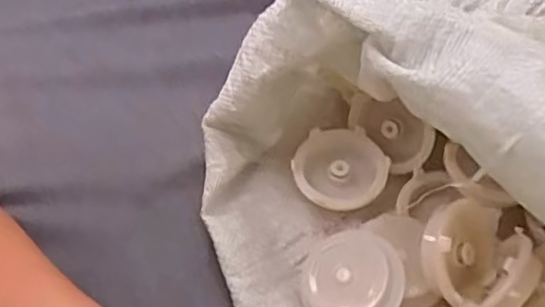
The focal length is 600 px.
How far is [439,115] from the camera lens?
10.79 inches

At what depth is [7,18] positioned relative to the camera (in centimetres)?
49.7

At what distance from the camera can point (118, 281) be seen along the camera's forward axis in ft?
1.205

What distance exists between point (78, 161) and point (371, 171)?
0.641ft

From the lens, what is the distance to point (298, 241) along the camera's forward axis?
0.365 metres

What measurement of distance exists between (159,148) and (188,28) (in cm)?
11.9

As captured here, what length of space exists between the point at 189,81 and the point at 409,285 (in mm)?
219

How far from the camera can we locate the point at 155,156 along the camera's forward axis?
410mm

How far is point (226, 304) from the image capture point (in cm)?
35.4

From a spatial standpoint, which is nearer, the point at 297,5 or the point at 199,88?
the point at 297,5

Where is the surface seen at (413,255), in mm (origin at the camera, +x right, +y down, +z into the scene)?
(77, 56, 334)

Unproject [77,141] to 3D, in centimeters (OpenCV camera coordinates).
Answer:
(-13.6, -0.9, 41.4)

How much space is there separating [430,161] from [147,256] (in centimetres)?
18.5

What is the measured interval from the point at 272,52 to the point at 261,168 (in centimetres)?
9.0

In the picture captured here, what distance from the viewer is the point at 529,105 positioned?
256 millimetres

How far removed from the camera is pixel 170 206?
0.392 m

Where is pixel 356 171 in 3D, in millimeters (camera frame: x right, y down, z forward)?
(53, 11, 390)

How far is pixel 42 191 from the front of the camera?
38.6 cm

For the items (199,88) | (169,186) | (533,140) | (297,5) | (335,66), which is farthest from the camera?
(199,88)

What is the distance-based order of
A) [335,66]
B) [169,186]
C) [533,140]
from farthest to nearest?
1. [169,186]
2. [335,66]
3. [533,140]

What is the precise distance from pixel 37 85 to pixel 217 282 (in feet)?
0.712

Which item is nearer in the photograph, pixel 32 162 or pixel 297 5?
pixel 297 5

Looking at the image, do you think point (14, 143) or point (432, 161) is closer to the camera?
point (432, 161)
